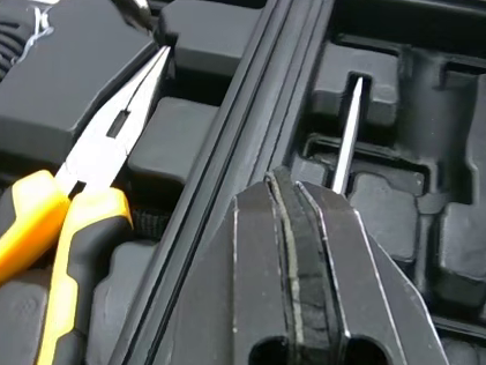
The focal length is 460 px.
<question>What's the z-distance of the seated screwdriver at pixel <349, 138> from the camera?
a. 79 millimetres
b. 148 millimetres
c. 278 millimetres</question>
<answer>b</answer>
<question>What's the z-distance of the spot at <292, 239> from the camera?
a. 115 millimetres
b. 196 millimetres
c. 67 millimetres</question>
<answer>c</answer>
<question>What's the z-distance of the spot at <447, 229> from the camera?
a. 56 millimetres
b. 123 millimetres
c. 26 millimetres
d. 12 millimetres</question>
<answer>b</answer>
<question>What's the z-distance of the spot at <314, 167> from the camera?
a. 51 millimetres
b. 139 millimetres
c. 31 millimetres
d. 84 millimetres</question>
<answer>b</answer>
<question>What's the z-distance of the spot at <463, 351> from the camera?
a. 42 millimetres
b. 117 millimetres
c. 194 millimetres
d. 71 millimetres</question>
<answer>b</answer>
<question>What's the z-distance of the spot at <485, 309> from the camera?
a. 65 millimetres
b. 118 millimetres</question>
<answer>b</answer>
